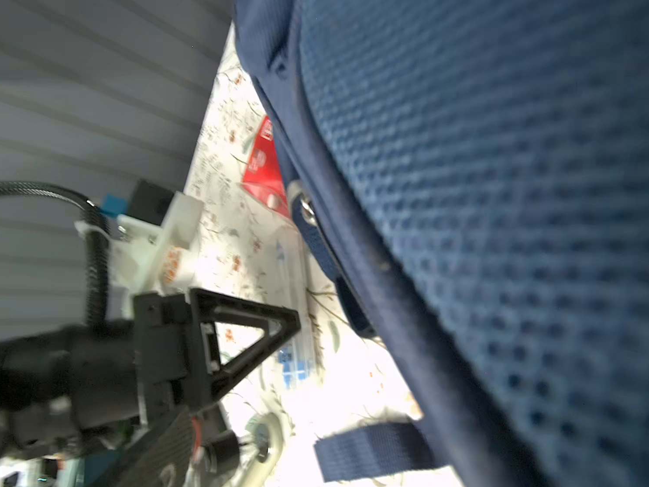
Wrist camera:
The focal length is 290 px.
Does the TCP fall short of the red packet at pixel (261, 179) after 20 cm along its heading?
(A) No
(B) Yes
B
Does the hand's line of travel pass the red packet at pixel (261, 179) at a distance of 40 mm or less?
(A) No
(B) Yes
A
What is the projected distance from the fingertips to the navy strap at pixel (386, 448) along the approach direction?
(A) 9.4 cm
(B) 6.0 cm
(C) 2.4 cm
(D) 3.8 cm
D
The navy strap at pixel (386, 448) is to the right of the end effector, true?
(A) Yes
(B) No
A
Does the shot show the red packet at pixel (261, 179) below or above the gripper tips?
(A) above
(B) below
A
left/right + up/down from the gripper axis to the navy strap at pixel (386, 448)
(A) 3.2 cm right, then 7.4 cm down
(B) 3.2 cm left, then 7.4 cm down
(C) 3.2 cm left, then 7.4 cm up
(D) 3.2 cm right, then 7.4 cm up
A
